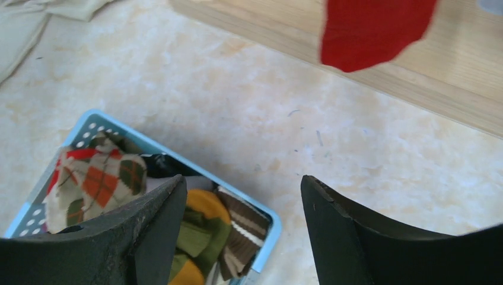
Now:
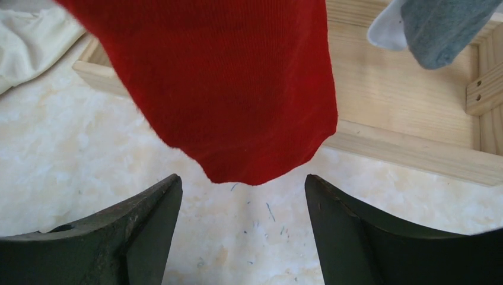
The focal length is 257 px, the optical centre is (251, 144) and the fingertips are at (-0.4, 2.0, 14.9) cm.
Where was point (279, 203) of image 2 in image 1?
[327, 132]
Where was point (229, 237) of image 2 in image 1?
[283, 153]
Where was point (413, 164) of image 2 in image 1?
[456, 117]
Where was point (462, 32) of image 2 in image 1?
out of view
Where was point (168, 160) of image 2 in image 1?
[237, 83]
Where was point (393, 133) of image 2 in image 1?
[446, 85]
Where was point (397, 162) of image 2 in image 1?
[441, 113]
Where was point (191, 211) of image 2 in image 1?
[253, 128]
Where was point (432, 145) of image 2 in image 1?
[481, 100]
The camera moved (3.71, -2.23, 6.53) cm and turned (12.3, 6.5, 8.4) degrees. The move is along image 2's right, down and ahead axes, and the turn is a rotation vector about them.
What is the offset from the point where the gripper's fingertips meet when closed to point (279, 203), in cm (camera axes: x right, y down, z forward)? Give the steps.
Match in image 1: (327, 132)
Lens distortion: small
Without the rotation = (327, 132) rotated by (-12.3, -6.5, -8.4) degrees = (298, 178)
Shift in y = 178 − 203 = -25 px
Pixels from centre = 178 − 144 = 34 px
Depth = (focal length × move down − pixels from centre × move ahead) / shift = (257 × (-2.23) − 34 × 6.53) / (-25) = (-573.11 − 222.02) / (-25) = -795.13 / (-25) = 31.8 cm
Right of the camera = (x − centre x) × depth / focal length = (279 − 251) × 31.8 / 257 = 3.5 cm
Down from the camera = (y − centre y) × depth / focal length = (203 − 144) × 31.8 / 257 = 7.3 cm
From the fingertips = (right, down, depth) − fingertips = (3.5, 7.3, 31.8) − (-0.4, 2.0, 14.9) = (3.9, 5.3, 16.9) cm
Would the fingertips close on that exact spot? no
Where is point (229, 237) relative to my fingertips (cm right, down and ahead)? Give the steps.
Match in image 1: (283, 153)
Lens distortion: small
Without the rotation = (283, 153) rotated by (-12.3, -6.5, -8.4) degrees = (259, 206)
Shift in y = 206 − 237 = -31 px
Pixels from centre = 206 − 144 = 62 px
Depth = (focal length × move down − pixels from centre × move ahead) / shift = (257 × (-2.23) − 62 × 6.53) / (-31) = (-573.11 − 404.86) / (-31) = -977.97 / (-31) = 31.5 cm
Right of the camera = (x − centre x) × depth / focal length = (229 − 251) × 31.5 / 257 = -2.7 cm
Down from the camera = (y − centre y) × depth / focal length = (237 − 144) × 31.5 / 257 = 11.4 cm
From the fingertips = (right, down, depth) − fingertips = (-2.7, 11.4, 31.5) − (-0.4, 2.0, 14.9) = (-2.3, 9.4, 16.6) cm
Would the fingertips close on that exact spot? no
